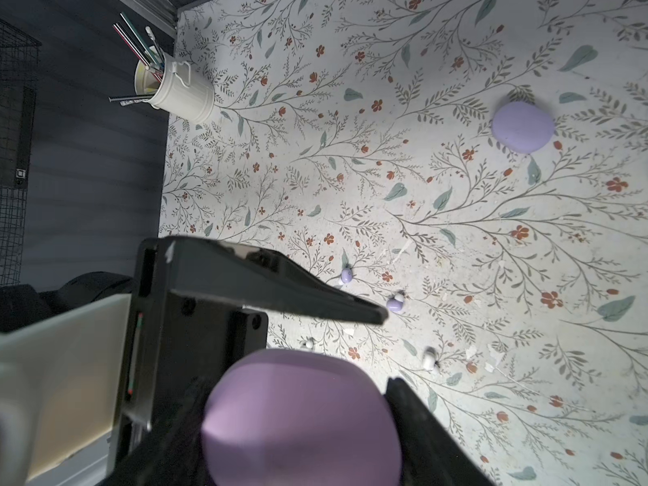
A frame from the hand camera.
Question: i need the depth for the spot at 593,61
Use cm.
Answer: Its depth is about 31.2 centimeters.

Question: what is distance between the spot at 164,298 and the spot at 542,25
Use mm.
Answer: About 458 millimeters, straight-line.

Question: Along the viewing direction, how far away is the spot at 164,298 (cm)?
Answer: It's roughly 10.3 centimeters from the lens.

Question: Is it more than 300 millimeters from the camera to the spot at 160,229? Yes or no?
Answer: Yes.

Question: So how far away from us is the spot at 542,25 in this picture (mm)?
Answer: I'd estimate 328 millimeters.

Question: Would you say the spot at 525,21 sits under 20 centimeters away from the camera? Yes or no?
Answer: No.

